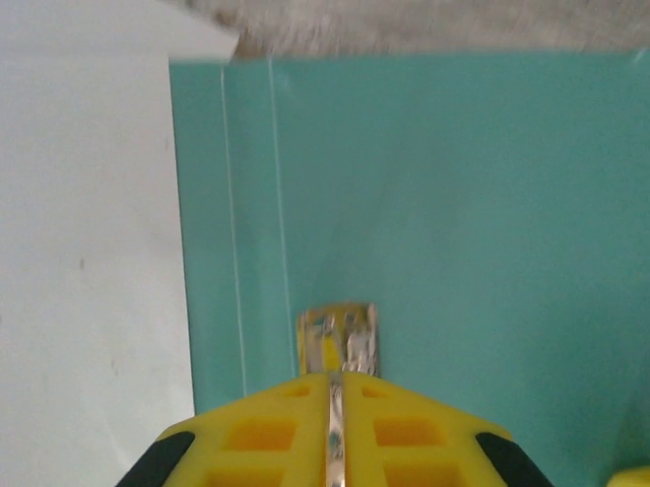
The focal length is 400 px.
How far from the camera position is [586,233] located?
0.588 feet

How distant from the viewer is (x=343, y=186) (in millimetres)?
169

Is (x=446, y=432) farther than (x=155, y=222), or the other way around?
(x=155, y=222)

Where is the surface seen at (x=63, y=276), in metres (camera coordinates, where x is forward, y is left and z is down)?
(0.158, 0.107, 0.013)

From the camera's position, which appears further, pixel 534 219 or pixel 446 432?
pixel 534 219

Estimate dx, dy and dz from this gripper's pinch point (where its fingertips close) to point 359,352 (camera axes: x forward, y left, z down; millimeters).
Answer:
(75, -11, 11)

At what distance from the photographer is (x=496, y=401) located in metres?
0.174

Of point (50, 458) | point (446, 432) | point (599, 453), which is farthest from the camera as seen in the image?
point (599, 453)

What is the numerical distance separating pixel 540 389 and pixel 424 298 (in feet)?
0.222

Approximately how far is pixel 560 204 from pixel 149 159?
179mm

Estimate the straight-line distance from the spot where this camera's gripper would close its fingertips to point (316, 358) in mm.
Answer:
74

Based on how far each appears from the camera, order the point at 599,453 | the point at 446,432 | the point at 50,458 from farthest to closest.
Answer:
the point at 599,453 > the point at 50,458 > the point at 446,432

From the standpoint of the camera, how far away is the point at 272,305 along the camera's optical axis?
16.6 cm

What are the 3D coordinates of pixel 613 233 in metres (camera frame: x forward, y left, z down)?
(0.181, -0.130, -0.005)

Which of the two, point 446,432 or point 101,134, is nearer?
point 446,432

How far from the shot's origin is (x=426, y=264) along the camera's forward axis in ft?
0.564

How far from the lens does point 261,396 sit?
7.6 centimetres

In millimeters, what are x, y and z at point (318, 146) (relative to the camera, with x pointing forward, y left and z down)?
(168, 5, -41)

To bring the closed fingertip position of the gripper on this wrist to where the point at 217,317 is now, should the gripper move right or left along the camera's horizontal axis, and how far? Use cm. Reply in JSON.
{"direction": "left", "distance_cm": 4.7}

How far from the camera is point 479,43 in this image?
0.177 m

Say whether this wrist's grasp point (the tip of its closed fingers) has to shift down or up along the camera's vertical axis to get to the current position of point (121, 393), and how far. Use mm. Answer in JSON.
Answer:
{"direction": "down", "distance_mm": 25}

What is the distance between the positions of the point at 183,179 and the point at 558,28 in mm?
181

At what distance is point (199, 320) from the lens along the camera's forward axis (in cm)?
16.3

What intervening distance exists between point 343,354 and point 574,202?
0.407 feet

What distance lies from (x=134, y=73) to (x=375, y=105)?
0.101 m

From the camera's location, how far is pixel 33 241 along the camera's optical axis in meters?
0.158

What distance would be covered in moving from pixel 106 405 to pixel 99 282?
5.0 centimetres
